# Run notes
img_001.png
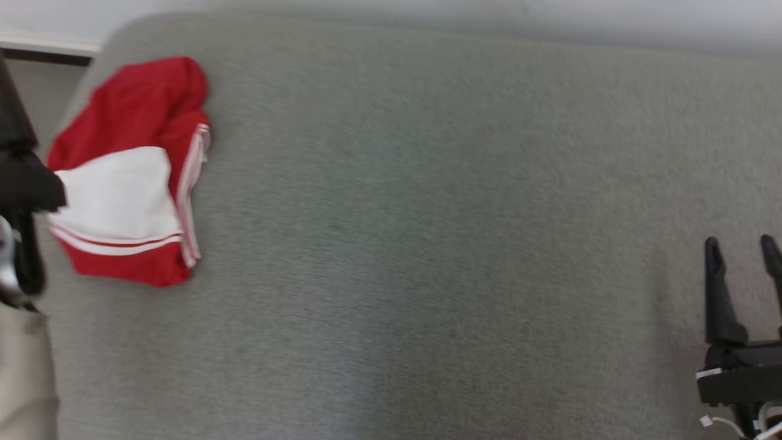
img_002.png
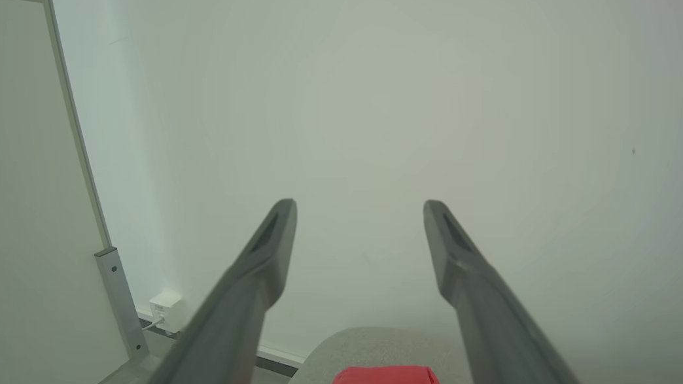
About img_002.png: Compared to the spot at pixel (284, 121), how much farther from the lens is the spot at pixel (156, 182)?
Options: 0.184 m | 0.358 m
0.184 m
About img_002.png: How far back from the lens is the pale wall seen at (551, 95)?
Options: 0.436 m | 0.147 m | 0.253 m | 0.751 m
0.436 m
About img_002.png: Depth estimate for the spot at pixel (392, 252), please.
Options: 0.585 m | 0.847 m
0.585 m
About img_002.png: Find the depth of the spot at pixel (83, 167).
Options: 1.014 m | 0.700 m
0.700 m
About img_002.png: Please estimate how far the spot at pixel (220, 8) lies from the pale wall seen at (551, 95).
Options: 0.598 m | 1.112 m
0.598 m
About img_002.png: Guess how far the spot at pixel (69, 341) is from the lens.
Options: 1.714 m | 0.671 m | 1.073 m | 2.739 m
0.671 m
